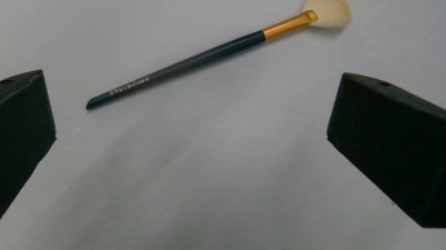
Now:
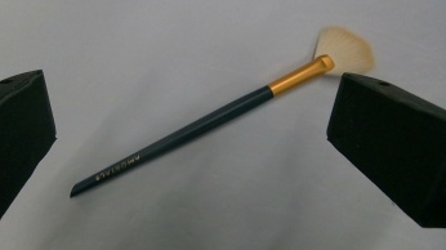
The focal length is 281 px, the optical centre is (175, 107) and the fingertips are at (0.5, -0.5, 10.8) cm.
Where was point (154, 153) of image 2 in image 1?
[160, 77]
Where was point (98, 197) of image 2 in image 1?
[112, 114]
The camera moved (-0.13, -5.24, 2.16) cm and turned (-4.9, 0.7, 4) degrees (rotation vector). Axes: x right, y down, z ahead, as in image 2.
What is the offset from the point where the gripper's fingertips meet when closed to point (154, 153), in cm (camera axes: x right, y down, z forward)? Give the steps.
Same point in image 1: (160, 77)
Lens distortion: small
With the camera's turn undone = (160, 77) rotated by (4.9, -0.7, -4) degrees = (153, 54)
Disparity in y = 54 - 153 = -99 px
Pixels from centre = 54 - 107 = -53 px
Depth = (focal length * move down - pixels from centre * move ahead) / disparity = (281 * (-5.24) - (-53) * 2.16) / (-99) = (-1472.44 - (-114.48)) / (-99) = -1357.96 / (-99) = 13.7 cm
Right of the camera = (x - centre x) * depth / focal length = (154 - 175) * 13.7 / 281 = -1.0 cm
Down from the camera = (y - centre y) * depth / focal length = (153 - 107) * 13.7 / 281 = 2.2 cm
From the fingertips = (right, down, depth) - fingertips = (-1.0, 2.2, 13.7) - (0.5, -0.5, 10.8) = (-1.5, 2.7, 2.9) cm
Between the fingers? no
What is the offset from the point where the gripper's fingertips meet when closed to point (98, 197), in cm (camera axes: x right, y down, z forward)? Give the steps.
Same point in image 1: (112, 114)
Lens distortion: small
With the camera's turn undone = (112, 114) rotated by (4.9, -0.7, -4) degrees = (108, 94)
Disparity in y = 94 - 197 = -103 px
Pixels from centre = 94 - 107 = -13 px
Depth = (focal length * move down - pixels from centre * move ahead) / disparity = (281 * (-5.24) - (-13) * 2.16) / (-103) = (-1472.44 - (-28.08)) / (-103) = -1444.36 / (-103) = 14.0 cm
Right of the camera = (x - centre x) * depth / focal length = (98 - 175) * 14.0 / 281 = -3.8 cm
Down from the camera = (y - centre y) * depth / focal length = (197 - 107) * 14.0 / 281 = 4.5 cm
From the fingertips = (right, down, depth) - fingertips = (-3.8, 4.5, 14.0) - (0.5, -0.5, 10.8) = (-4.3, 5.0, 3.2) cm
Between the fingers? no
